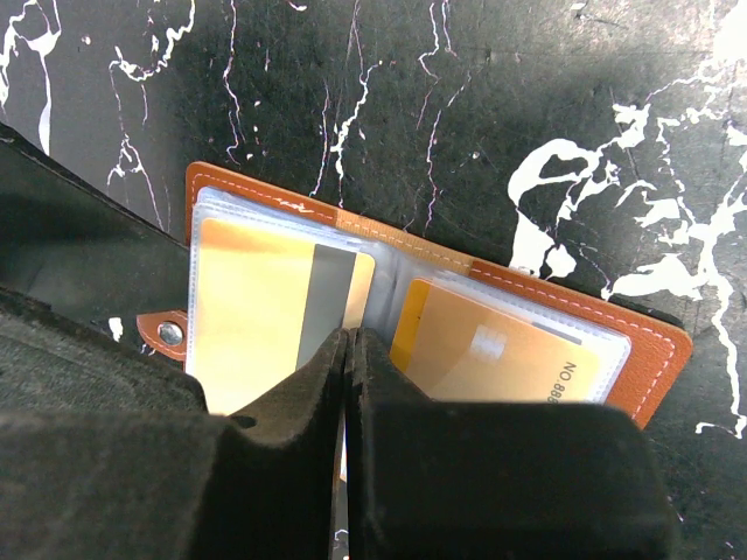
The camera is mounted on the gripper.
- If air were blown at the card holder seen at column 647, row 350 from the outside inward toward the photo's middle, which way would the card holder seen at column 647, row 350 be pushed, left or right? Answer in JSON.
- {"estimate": "left"}
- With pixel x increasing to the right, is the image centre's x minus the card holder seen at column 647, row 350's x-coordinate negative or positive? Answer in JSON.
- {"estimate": "negative"}
